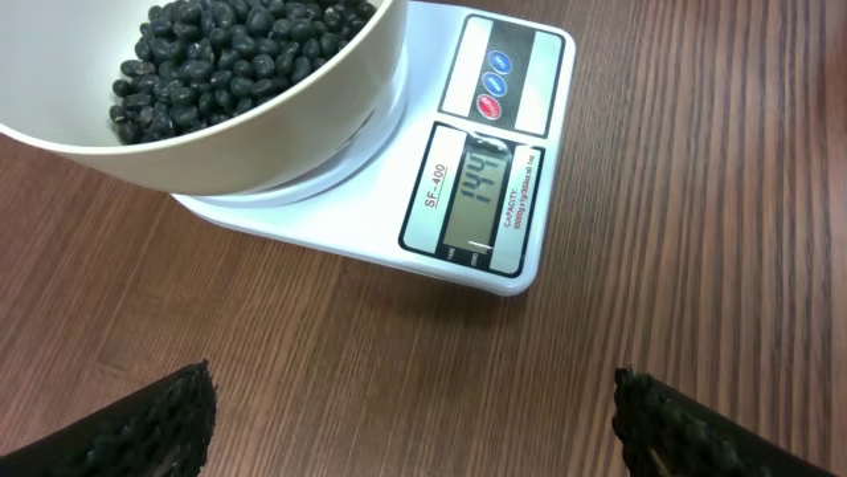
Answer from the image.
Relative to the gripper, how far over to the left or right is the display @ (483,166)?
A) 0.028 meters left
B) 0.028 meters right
B
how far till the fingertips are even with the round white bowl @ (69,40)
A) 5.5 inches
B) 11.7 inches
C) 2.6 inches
A
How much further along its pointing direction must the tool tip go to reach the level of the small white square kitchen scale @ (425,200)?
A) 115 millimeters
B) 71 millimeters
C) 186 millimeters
A
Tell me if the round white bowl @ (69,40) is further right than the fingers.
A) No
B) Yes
A
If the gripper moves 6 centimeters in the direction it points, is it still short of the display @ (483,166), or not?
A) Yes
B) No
A
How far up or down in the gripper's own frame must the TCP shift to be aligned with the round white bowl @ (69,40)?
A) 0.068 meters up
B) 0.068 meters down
A
